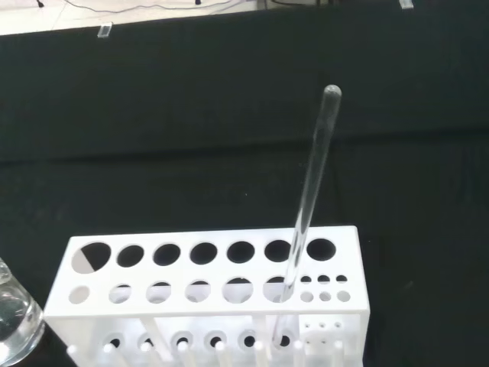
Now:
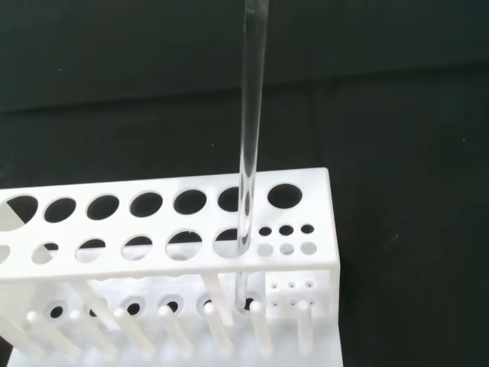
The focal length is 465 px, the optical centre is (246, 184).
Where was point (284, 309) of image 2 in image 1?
[315, 346]
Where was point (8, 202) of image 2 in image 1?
[82, 248]
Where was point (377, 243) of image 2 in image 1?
[395, 289]
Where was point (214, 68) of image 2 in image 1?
[245, 124]
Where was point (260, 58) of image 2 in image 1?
[321, 157]
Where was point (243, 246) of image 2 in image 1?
[288, 292]
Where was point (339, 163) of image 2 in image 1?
[360, 215]
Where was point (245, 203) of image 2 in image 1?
[296, 257]
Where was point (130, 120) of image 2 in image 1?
[171, 170]
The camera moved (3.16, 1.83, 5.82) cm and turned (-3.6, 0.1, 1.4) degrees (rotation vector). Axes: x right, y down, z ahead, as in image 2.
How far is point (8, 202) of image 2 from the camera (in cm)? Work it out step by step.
In image 1: (82, 248)
Lens distortion: small
With the camera's turn undone = (82, 248) rotated by (3.6, -0.1, -1.4) degrees = (83, 222)
Disparity in x = 83 - 8 = 75 px
Pixels from centre = 83 - 246 = -163 px
Depth = (focal length * move right - pixels from centre * move ahead) / disparity = (465 * 3.16 - (-163) * 5.82) / 75 = (1469.4 - (-948.66)) / 75 = 2418.06 / 75 = 32.2 cm
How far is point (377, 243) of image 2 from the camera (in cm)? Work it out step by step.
In image 1: (395, 289)
Lens distortion: small
With the camera's turn undone = (395, 289) rotated by (3.6, -0.1, -1.4) degrees = (394, 255)
Disparity in x = 394 - 377 = 17 px
Pixels from centre = 394 - 246 = 148 px
Depth = (focal length * move right - pixels from centre * move ahead) / disparity = (465 * 3.16 - 148 * 5.82) / 17 = (1469.4 - 861.36) / 17 = 608.04 / 17 = 35.8 cm
